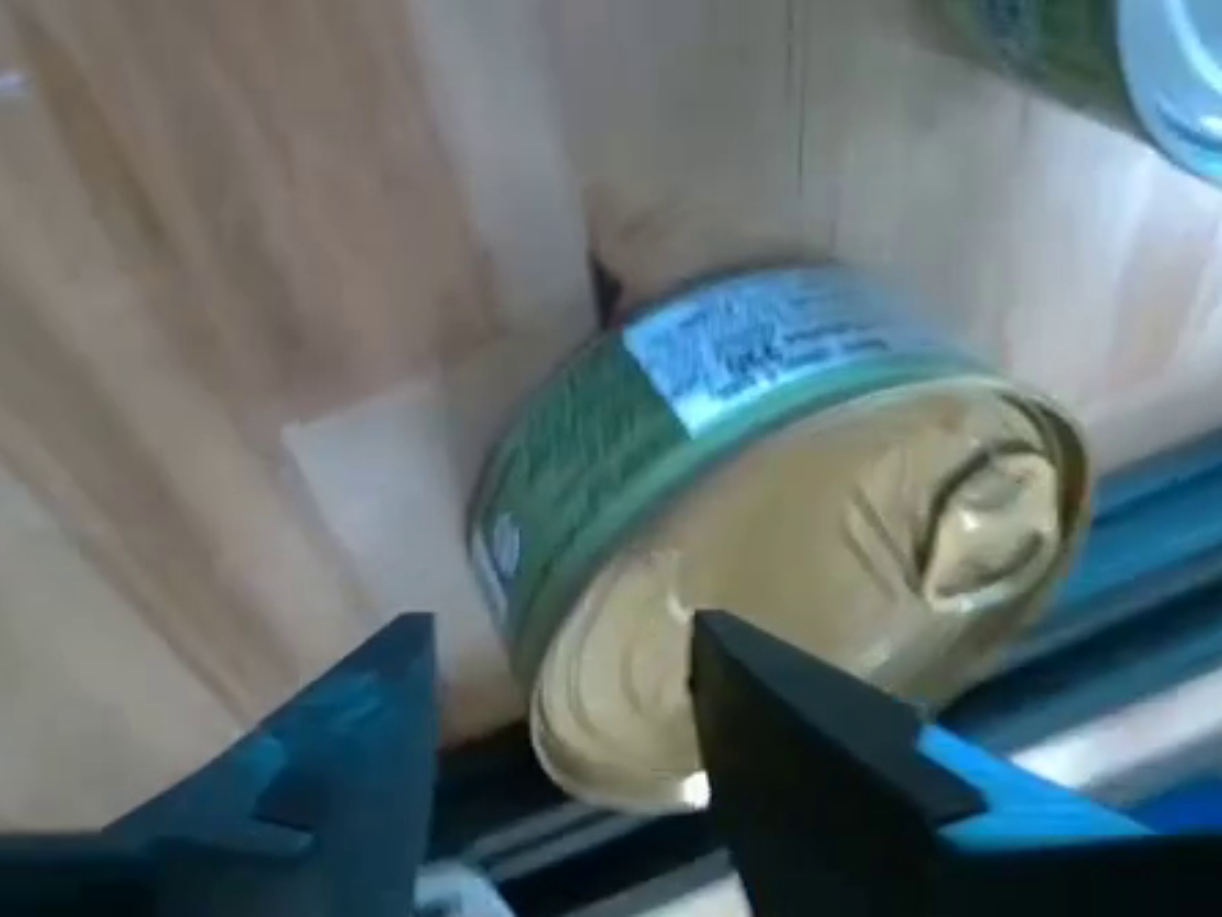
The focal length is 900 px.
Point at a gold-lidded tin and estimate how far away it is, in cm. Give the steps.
Pixel: (778, 523)
Opposite edges: (500, 631), (1040, 399)
Size in the image = √((1040 − 500)² + (631 − 399)²) = 588 px
Real size ≈ 7.8 cm
Depth = focal length × real size / size in the image = 900 × 7.8 / 588 = 11.9 cm
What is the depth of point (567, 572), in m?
0.116
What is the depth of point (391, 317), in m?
0.114
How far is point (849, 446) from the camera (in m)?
0.114
